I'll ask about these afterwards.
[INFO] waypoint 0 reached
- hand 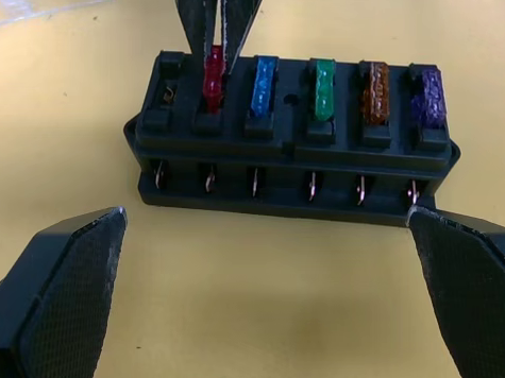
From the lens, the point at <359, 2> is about 0.19 meters away.
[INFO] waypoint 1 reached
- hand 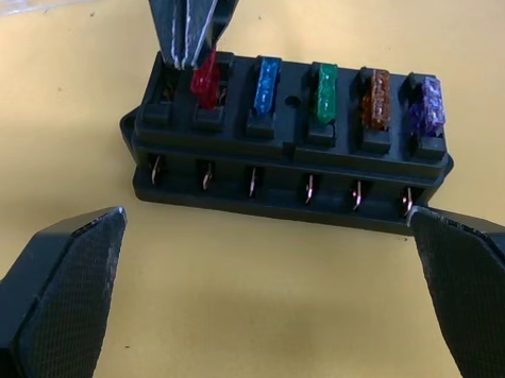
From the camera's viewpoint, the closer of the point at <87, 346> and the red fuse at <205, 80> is the point at <87, 346>.
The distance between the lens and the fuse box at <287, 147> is 0.13 meters.
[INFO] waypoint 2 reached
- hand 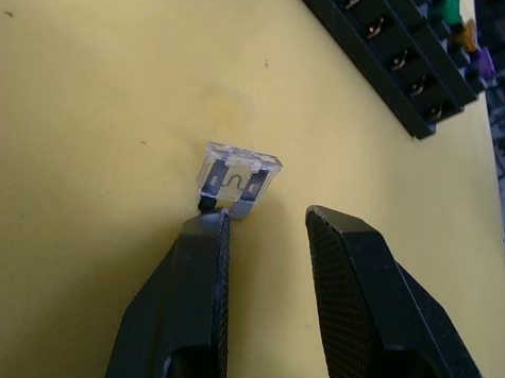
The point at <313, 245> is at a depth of 0.10 meters.
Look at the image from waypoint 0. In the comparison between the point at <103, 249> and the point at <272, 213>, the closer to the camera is the point at <103, 249>.
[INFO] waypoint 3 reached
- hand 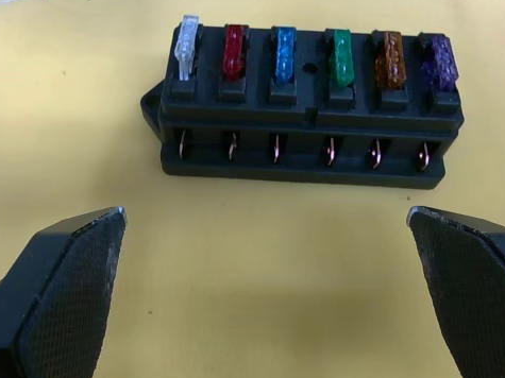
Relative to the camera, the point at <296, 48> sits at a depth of 0.13 meters.
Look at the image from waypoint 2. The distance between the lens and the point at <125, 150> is 0.09 meters.
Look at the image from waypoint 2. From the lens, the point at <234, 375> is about 0.09 meters away.
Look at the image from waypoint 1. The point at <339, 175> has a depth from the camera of 0.13 meters.
